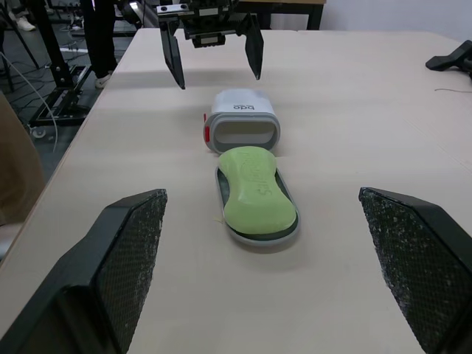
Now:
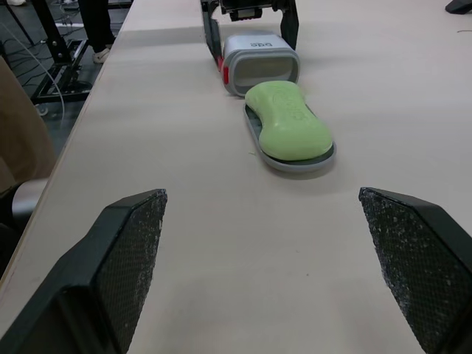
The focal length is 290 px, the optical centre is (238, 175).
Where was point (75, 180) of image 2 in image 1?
[41, 243]
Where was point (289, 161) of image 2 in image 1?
[251, 235]
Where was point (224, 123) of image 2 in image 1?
[197, 184]
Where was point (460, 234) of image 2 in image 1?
on the gripper
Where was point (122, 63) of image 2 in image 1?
[109, 110]
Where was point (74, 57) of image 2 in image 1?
[77, 82]
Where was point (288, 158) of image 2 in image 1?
[250, 232]
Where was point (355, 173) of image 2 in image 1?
[316, 248]
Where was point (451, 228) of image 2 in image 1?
on the gripper
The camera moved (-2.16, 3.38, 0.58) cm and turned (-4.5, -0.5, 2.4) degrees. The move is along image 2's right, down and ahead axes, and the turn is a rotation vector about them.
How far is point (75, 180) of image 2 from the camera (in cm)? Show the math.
Match in image 1: (41, 243)
Lens distortion: small
Corrected for the turn = (41, 243) rotated by (4.5, 0.5, -2.4) degrees = (50, 227)
Shift in y = 227 - 180 = 47 px
Pixels from centre = 227 - 175 = 52 px
Depth = (focal length · move down - pixels from centre · move ahead) / shift = (290 · 3.38 - 52 · 0.58) / 47 = (980.2 - 30.16) / 47 = 950.04 / 47 = 20.2 cm
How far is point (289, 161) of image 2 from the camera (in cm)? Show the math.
Match in image 1: (251, 235)
Lens distortion: small
Corrected for the turn = (251, 235) rotated by (4.5, 0.5, -2.4) degrees = (255, 211)
Shift in y = 211 - 161 = 50 px
Pixels from centre = 211 - 175 = 36 px
Depth = (focal length · move down - pixels from centre · move ahead) / shift = (290 · 3.38 - 36 · 0.58) / 50 = (980.2 - 20.88) / 50 = 959.32 / 50 = 19.2 cm
